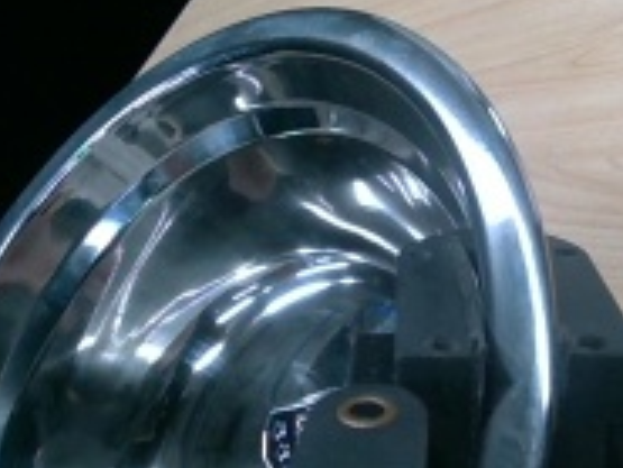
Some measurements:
Question: what is distance of pixel [48, 223] to the camera
In m, please. Tell me briefly.
Answer: About 0.182 m.

Question: If you stretched a string from pixel [446, 425] straight to pixel [486, 409], how long would it be, in m? Tell me briefly.
Answer: My estimate is 0.005 m.

Question: How far into the scene is pixel [446, 452], counting from the camera, in m? Tell me briefly.
Answer: It's 0.074 m away.

